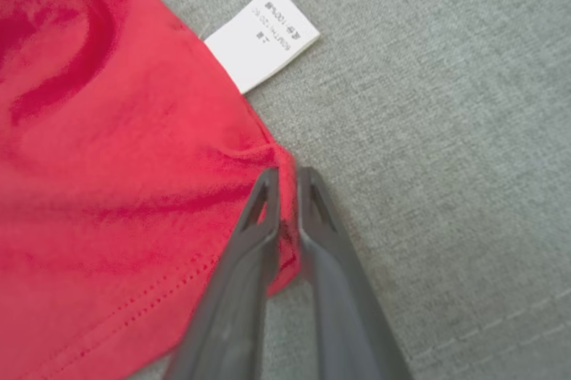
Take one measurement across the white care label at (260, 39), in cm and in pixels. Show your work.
Actual span ≈ 3.2 cm
Opposite edges: (224, 69), (298, 9)
Span in pixels = √((298 − 224)² + (69 − 9)²) = 95 px
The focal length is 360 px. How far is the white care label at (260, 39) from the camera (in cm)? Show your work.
Distance = focal length × actual span / span in pixels = 360 × 3.2 / 95 = 12.1 cm
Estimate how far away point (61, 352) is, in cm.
10.9
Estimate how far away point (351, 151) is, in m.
0.10
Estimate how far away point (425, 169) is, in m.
0.09
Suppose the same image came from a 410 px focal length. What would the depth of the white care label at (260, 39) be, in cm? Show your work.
Distance = focal length × actual span / span in pixels = 410 × 3.2 / 95 = 13.8 cm
